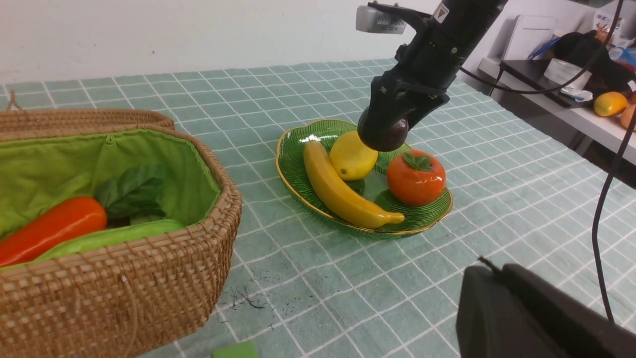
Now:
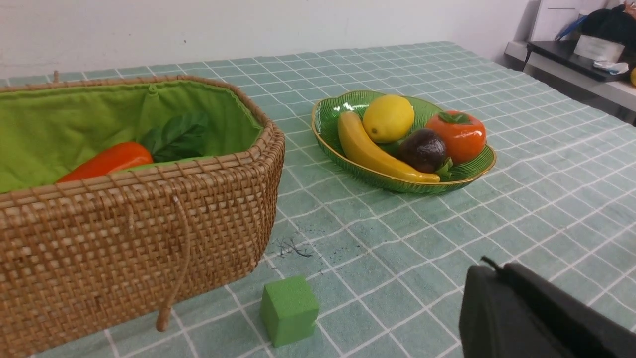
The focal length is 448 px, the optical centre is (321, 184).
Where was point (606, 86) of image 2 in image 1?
[571, 113]
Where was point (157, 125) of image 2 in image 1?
[115, 171]
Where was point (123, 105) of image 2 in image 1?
[79, 153]
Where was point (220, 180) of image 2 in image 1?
[170, 256]
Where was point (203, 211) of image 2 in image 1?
[152, 284]
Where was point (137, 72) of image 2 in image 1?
[102, 84]
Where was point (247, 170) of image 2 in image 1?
[199, 244]
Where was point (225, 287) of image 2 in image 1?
[175, 343]
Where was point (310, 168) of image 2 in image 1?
[271, 205]
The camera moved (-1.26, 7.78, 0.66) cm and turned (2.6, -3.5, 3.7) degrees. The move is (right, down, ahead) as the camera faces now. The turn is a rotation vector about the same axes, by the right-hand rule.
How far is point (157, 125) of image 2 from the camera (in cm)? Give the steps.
In image 1: (115, 171)
Lens distortion: small
Corrected for the turn = (115, 171) rotated by (-2.6, 3.5, -3.7) degrees = (147, 204)
Shift in y = 204 − 125 = 79 px
Pixels from centre = 204 − 184 = 20 px
Depth = (focal length × move down − pixels from centre × move ahead) / shift = (448 × 7.78 − 20 × 0.66) / 79 = (3485.44 − 13.2) / 79 = 3472.24 / 79 = 44.0 cm
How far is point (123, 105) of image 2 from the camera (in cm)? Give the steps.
In image 1: (79, 153)
Lens distortion: small
Corrected for the turn = (79, 153) rotated by (-2.6, 3.5, -3.7) degrees = (113, 188)
Shift in y = 188 − 105 = 83 px
Pixels from centre = 188 − 184 = 4 px
Depth = (focal length × move down − pixels from centre × move ahead) / shift = (448 × 7.78 − 4 × 0.66) / 83 = (3485.44 − 2.64) / 83 = 3482.8 / 83 = 42.0 cm
